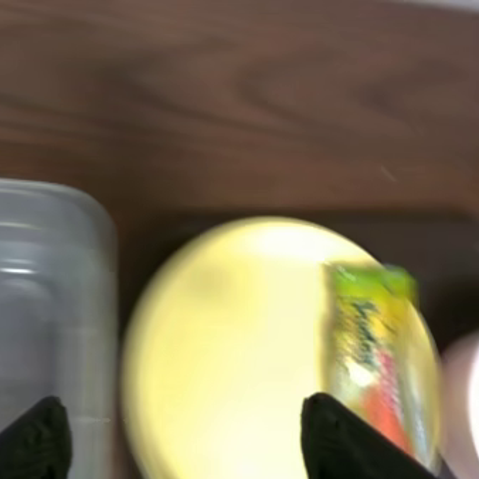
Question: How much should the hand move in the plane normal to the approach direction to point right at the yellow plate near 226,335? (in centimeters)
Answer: Right 2.7 cm, down 8.9 cm

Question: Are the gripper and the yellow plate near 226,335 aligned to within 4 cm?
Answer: No

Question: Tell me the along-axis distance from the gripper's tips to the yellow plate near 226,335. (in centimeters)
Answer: Approx. 15.2 cm

